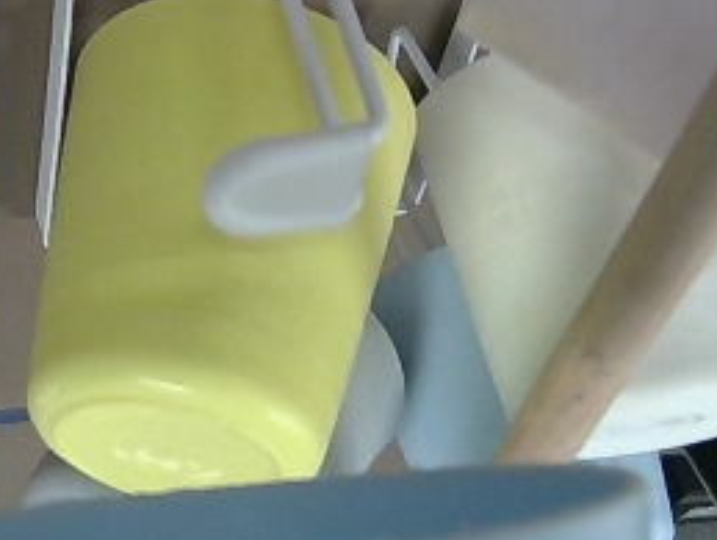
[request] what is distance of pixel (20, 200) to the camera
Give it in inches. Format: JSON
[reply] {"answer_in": 15.6}
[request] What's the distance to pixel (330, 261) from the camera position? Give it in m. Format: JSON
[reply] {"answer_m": 0.229}
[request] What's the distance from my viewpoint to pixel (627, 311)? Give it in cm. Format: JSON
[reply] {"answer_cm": 21.0}
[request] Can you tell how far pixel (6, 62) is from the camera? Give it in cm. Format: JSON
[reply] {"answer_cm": 35.1}
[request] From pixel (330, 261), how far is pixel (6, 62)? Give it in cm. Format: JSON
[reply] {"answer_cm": 16.4}
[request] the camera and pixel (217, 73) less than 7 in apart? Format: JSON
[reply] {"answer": false}
